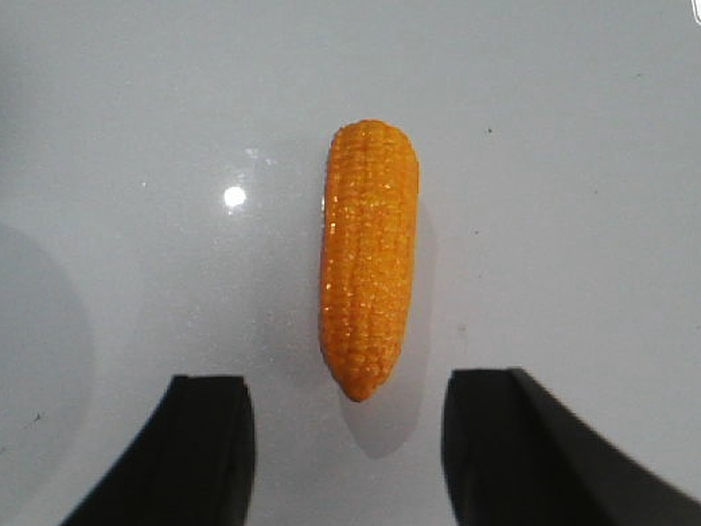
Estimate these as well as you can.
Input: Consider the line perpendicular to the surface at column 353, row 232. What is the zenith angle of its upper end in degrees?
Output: 5 degrees
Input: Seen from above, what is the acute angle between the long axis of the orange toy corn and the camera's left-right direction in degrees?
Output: 86 degrees
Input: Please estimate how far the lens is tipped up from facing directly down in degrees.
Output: 26 degrees
